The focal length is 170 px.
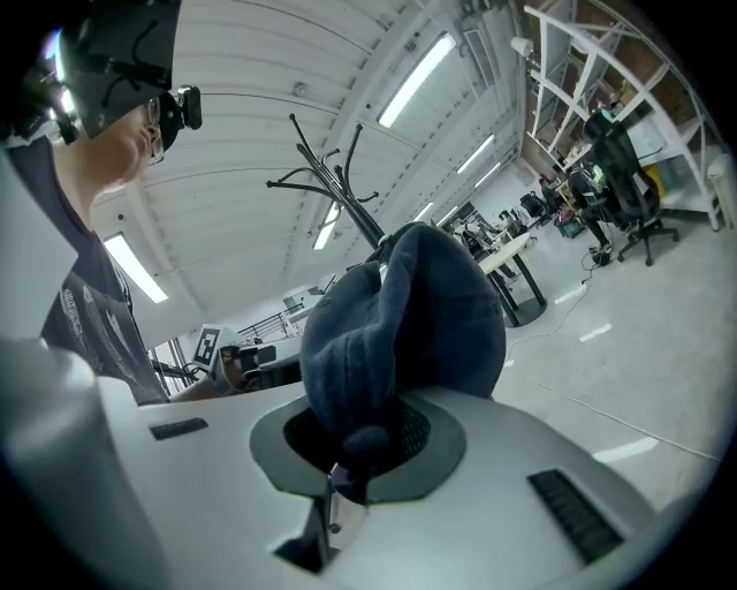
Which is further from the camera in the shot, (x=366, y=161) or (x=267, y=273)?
(x=267, y=273)

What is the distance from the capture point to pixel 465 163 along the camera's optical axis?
3.081m

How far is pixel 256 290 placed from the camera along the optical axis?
3.521 meters

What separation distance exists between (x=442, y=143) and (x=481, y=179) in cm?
252.0

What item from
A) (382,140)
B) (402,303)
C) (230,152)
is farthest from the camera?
(382,140)

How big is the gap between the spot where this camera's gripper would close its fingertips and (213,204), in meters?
2.322

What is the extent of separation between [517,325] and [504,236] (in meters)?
3.490

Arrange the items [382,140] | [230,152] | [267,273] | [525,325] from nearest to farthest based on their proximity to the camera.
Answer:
1. [230,152]
2. [525,325]
3. [382,140]
4. [267,273]

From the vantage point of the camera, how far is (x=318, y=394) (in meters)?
0.073

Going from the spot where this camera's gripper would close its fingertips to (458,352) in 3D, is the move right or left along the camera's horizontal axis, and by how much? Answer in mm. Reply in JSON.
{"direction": "right", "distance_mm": 65}

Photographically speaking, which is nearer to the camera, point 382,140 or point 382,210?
point 382,140

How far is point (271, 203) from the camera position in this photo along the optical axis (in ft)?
6.477

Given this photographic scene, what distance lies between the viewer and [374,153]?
7.167 feet

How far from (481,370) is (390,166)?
338.5 centimetres

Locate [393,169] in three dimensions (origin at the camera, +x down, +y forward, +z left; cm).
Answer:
(-217.6, 275.4, -51.0)

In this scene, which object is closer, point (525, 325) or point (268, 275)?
point (525, 325)

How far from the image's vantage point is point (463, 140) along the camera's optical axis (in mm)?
2755

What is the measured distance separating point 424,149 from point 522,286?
289.5cm

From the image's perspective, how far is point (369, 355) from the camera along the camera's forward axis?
7.5 cm

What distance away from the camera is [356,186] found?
2.643 metres

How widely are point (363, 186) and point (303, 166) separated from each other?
4.040 feet

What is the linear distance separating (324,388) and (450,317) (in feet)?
0.269

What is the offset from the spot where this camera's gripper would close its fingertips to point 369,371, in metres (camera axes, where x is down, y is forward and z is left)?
(-0.017, -0.033, -0.009)

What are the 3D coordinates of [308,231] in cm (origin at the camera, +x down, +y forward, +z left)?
(-99.1, 273.8, 94.8)

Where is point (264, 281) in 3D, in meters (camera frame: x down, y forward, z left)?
(-0.190, 3.451, 2.172)

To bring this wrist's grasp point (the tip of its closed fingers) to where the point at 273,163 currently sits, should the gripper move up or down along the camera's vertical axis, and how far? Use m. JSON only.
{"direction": "up", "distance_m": 1.431}

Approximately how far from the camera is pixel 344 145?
5.607ft
